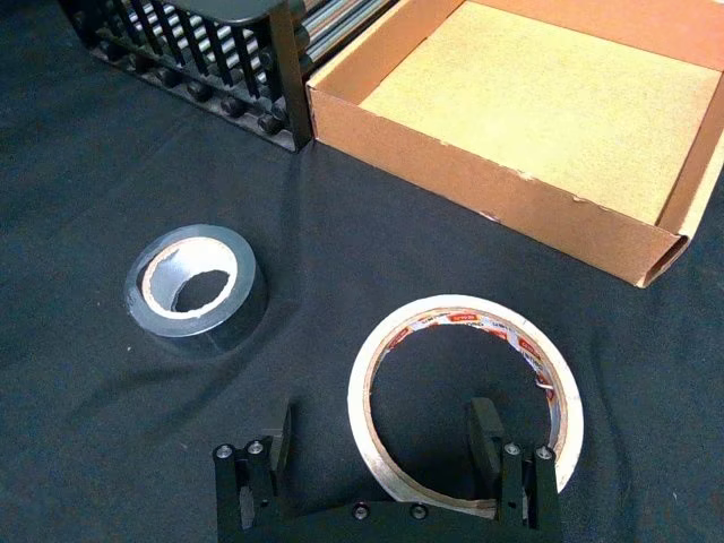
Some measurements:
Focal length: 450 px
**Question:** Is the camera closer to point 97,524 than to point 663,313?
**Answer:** Yes

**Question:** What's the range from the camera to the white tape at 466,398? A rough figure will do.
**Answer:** Approx. 18 cm

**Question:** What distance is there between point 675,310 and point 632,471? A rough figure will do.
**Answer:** Approx. 8 cm

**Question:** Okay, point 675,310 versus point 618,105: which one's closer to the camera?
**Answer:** Point 675,310

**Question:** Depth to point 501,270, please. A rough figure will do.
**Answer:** Approx. 22 cm

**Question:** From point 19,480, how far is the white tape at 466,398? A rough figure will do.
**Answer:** Approx. 18 cm

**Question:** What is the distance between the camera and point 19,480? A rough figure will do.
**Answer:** Approx. 18 cm

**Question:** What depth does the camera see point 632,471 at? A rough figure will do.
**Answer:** Approx. 17 cm

